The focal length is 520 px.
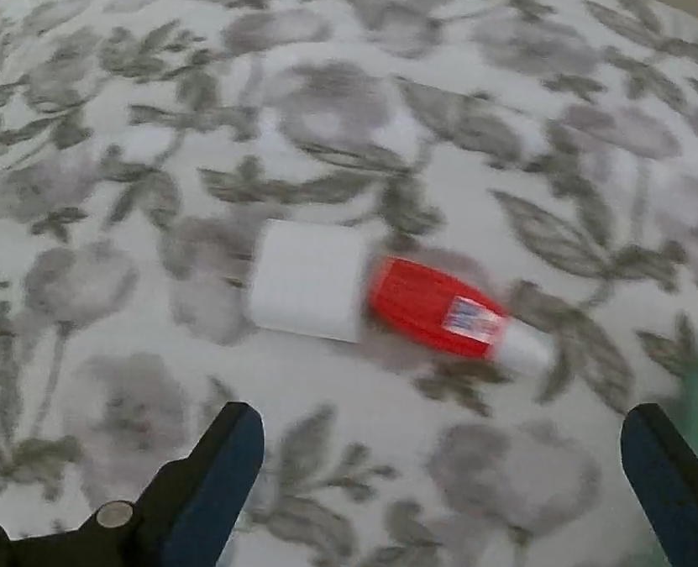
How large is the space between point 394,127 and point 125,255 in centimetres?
14.3

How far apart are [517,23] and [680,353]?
8.61 inches

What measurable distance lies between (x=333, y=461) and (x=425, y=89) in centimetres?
17.6

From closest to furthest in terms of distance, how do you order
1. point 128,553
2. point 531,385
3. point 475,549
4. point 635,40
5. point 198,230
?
point 128,553, point 475,549, point 531,385, point 198,230, point 635,40

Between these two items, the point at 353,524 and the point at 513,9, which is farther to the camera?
the point at 513,9

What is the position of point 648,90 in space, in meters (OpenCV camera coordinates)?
(0.175, -0.117, 0.256)

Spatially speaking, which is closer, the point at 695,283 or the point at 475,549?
the point at 475,549

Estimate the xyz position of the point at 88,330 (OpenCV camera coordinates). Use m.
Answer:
(-0.122, 0.022, 0.218)

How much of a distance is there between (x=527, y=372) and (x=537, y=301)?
3.3 cm

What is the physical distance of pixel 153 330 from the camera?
0.708 ft

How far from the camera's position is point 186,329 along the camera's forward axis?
21.5 centimetres

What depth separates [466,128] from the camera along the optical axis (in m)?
0.237

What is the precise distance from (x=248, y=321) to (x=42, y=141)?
18.7 cm

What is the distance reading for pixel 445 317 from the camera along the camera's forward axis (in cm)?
19.1

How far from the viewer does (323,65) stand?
0.269 m

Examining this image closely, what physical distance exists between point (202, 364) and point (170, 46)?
206 millimetres

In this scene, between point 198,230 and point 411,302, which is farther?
point 198,230

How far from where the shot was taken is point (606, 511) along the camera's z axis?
0.172 m

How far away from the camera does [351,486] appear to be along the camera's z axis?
0.186 metres

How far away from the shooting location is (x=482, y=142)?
0.777ft

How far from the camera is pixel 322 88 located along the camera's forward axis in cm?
25.1

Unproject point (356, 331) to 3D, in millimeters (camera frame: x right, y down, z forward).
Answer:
(3, 18, 190)

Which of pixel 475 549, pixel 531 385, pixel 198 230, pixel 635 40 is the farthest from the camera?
pixel 635 40
